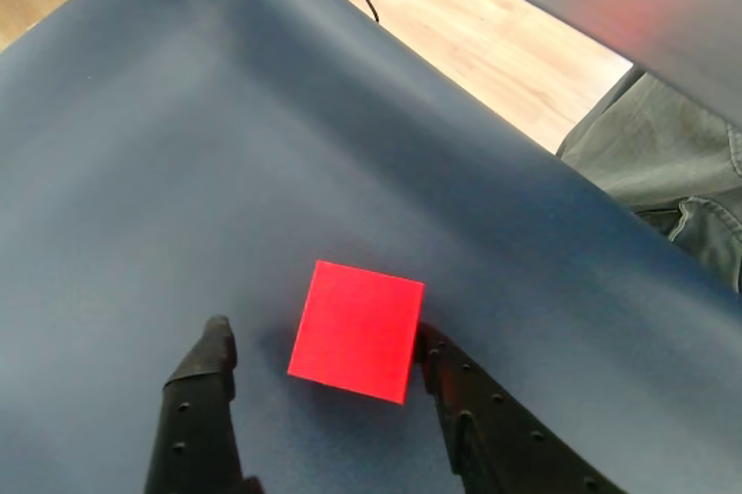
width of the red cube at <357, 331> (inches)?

1.5 inches

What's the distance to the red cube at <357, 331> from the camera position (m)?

0.117 metres

